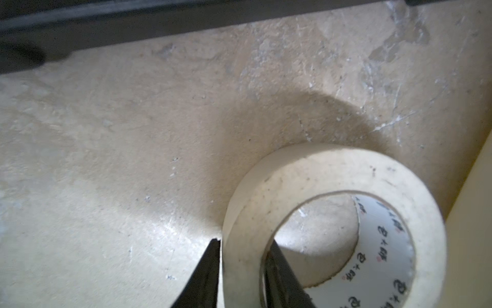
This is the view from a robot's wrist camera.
> to point at the tape roll how must the gripper move in left right and up down
Use a full sentence.
The planar move that aligns the end effector with the tape roll is 8.3 centimeters right and 1.3 centimeters down.
